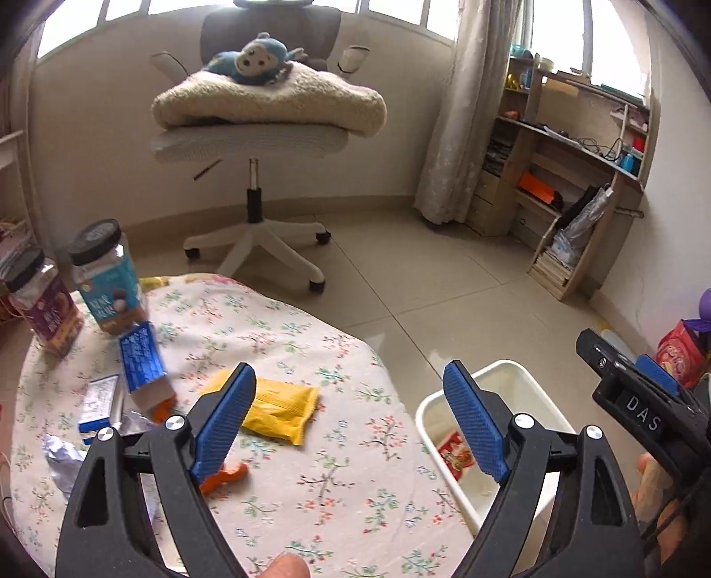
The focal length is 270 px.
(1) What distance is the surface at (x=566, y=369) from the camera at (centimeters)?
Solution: 71.6 cm
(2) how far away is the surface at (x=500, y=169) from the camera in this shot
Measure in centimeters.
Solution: 120.1 cm
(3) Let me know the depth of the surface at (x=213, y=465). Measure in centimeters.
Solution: 6.1 cm
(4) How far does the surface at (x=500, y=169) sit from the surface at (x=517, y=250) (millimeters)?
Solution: 493 mm
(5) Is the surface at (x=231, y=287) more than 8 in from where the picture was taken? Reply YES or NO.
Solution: YES
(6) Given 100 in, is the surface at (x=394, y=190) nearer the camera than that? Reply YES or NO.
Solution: YES
